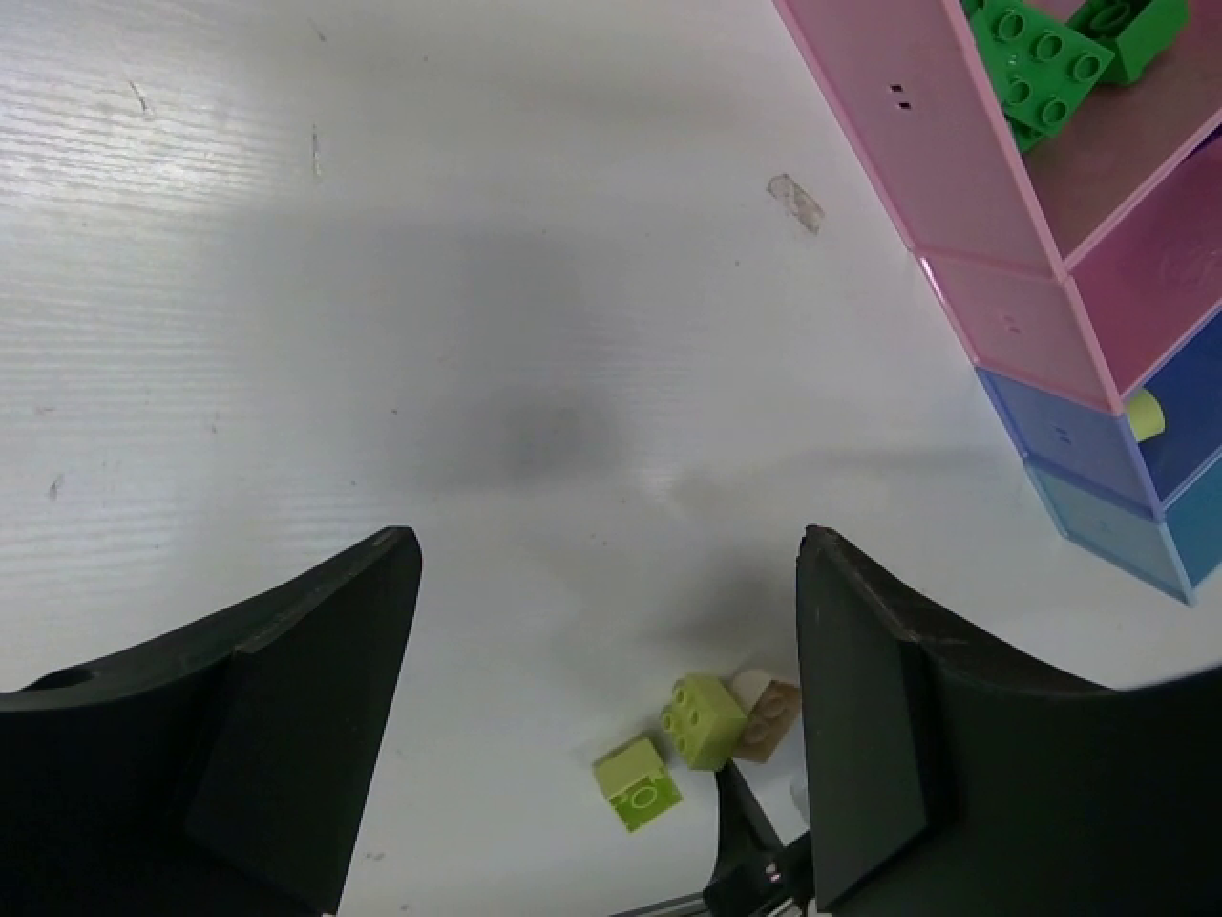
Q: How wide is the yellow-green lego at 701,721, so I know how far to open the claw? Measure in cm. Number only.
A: 3.4
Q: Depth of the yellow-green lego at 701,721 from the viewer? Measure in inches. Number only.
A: 13.5
